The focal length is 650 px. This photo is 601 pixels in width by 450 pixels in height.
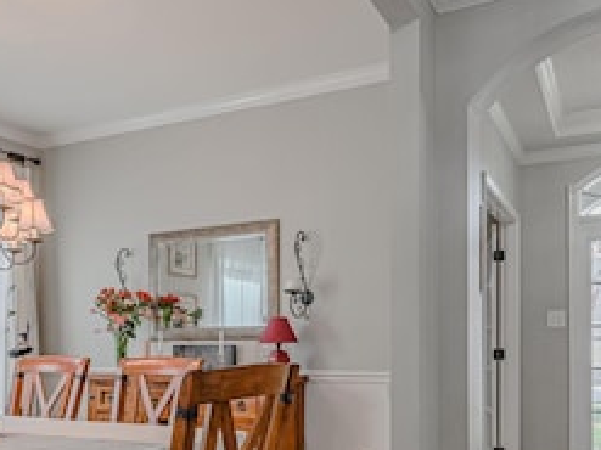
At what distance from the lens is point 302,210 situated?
415 centimetres

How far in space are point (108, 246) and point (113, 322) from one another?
80 centimetres

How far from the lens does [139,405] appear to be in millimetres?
3016

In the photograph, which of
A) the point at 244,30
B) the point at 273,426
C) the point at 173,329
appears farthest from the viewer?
the point at 173,329

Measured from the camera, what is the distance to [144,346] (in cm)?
447

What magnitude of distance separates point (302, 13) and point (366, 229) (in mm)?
1229

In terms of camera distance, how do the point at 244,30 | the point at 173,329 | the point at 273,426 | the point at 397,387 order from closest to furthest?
the point at 273,426
the point at 397,387
the point at 244,30
the point at 173,329

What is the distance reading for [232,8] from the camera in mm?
3377

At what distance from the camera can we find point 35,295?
4.93m

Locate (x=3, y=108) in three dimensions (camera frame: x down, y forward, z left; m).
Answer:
(-0.75, 4.70, 2.01)

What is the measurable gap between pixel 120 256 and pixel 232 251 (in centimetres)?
96

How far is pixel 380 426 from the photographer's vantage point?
3656 millimetres

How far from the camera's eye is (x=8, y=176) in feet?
8.53

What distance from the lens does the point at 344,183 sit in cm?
405

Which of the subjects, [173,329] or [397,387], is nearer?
[397,387]

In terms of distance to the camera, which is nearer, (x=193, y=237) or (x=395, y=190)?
(x=395, y=190)

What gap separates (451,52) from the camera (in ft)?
9.62

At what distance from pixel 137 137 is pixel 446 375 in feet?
10.2

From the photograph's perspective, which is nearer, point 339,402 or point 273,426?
point 273,426

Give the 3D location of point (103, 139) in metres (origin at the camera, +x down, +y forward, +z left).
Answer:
(-0.58, 5.04, 1.45)

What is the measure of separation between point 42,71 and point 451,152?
2581mm

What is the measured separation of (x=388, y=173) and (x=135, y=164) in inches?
76.5

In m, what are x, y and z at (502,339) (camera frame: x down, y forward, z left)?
(0.91, 4.95, -1.58)
